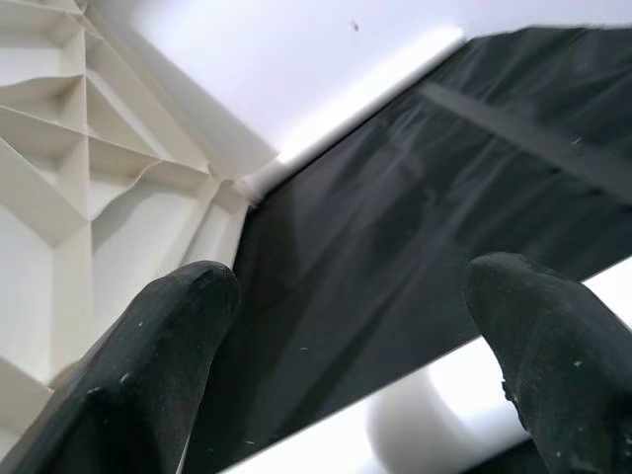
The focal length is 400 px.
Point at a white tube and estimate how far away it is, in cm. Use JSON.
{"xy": [396, 74], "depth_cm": 57.7}
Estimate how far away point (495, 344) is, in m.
0.090
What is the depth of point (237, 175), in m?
0.632
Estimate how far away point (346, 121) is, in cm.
60.5
